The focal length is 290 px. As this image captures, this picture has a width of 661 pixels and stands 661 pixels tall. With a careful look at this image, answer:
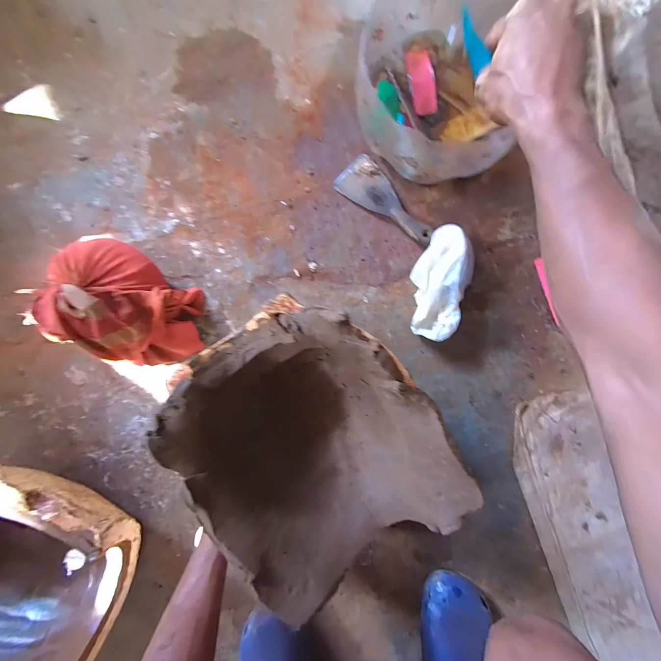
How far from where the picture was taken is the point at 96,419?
0.501m

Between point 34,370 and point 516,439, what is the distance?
31.92 inches

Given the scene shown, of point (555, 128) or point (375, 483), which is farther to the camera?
point (375, 483)

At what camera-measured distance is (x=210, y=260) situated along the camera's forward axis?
494 mm

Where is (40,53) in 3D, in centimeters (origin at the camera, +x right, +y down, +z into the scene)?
(-48.0, -46.0, 48.5)

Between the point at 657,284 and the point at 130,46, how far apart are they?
77.2 centimetres

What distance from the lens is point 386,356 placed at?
28.8 cm

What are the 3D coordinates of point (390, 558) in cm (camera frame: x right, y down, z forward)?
(10.1, 38.2, 49.0)

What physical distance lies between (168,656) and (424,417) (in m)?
0.386

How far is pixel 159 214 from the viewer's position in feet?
1.606

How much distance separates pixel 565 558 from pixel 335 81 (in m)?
0.855

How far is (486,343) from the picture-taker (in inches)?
18.67

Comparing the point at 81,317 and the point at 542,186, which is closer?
the point at 542,186

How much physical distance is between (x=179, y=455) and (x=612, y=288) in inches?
17.44

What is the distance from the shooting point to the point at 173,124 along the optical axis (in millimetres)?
490

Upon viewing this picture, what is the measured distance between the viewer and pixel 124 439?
500mm

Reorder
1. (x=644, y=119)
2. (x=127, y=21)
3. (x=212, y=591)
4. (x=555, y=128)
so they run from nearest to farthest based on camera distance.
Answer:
1. (x=555, y=128)
2. (x=212, y=591)
3. (x=644, y=119)
4. (x=127, y=21)

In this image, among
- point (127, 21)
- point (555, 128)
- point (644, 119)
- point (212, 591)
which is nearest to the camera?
point (555, 128)

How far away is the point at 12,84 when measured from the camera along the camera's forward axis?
0.483m

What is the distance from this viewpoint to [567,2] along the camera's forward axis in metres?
0.244

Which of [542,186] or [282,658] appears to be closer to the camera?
[542,186]

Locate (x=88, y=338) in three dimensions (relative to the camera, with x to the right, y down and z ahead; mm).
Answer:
(-333, 11, 402)

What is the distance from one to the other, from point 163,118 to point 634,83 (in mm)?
741
